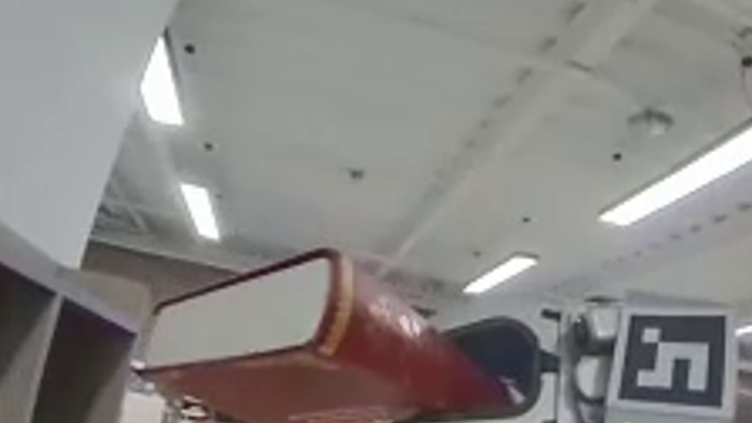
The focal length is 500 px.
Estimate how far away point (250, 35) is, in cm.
225.1
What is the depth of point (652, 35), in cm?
169.8
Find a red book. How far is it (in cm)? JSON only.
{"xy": [300, 344], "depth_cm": 22.3}
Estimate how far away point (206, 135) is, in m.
3.198
